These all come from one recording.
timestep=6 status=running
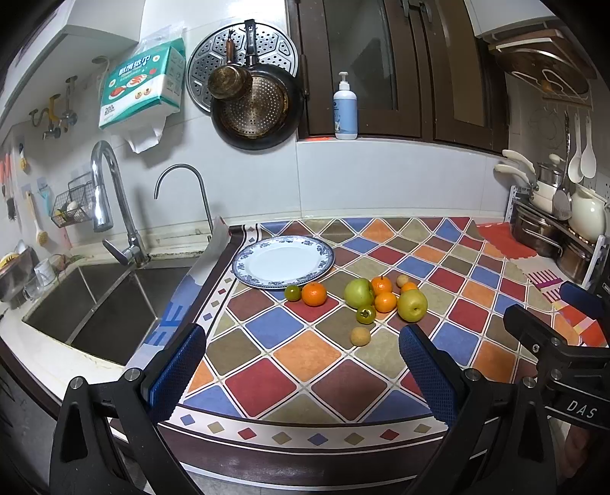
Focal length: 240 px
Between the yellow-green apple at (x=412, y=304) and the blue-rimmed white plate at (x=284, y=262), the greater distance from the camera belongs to the blue-rimmed white plate.
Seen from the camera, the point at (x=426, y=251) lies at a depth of 51.7cm.
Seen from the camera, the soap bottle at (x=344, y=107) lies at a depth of 49.1cm.
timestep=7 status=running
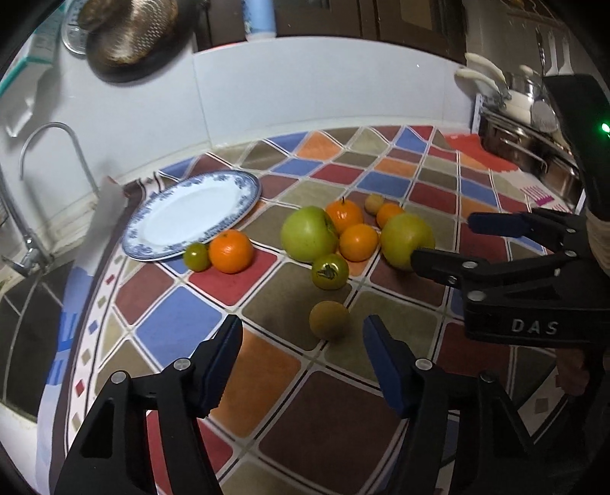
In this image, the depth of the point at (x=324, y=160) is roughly 39.5cm.
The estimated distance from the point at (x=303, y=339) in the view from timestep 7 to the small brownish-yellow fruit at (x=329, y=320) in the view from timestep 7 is 2.7cm.
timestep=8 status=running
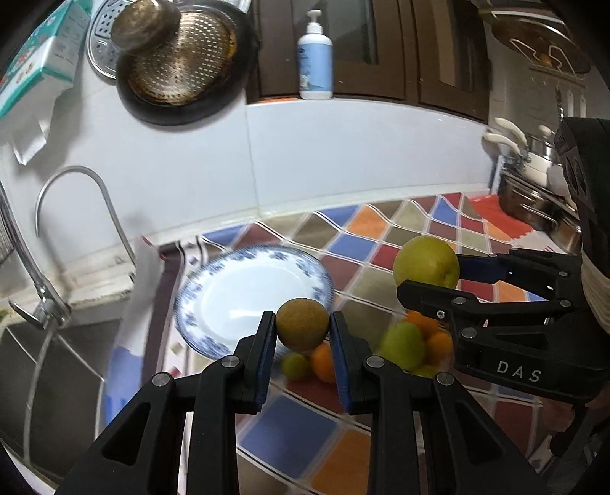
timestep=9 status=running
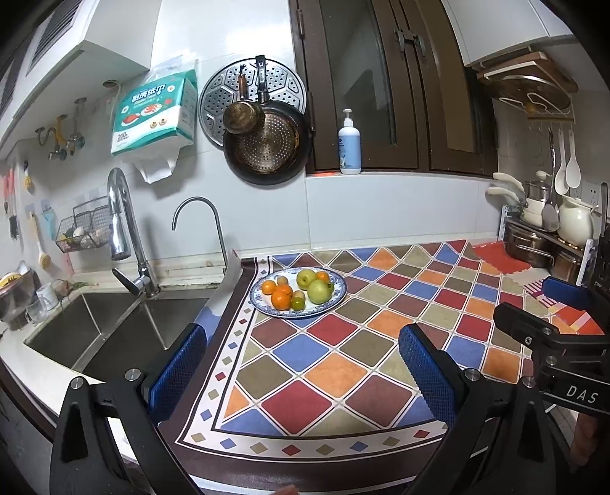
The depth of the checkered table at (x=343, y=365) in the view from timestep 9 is 32.4cm.
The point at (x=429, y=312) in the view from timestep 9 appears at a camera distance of 41.4cm.
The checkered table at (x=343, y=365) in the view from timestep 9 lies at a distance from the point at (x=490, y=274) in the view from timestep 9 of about 51.9cm.
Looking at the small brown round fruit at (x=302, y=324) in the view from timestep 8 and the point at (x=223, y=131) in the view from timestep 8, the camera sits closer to the small brown round fruit at (x=302, y=324) in the view from timestep 8.
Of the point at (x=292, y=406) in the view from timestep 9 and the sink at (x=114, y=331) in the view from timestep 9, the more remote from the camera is the sink at (x=114, y=331) in the view from timestep 9.
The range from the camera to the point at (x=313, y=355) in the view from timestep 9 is 35.1cm.
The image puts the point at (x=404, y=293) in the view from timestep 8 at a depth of 14.1cm.
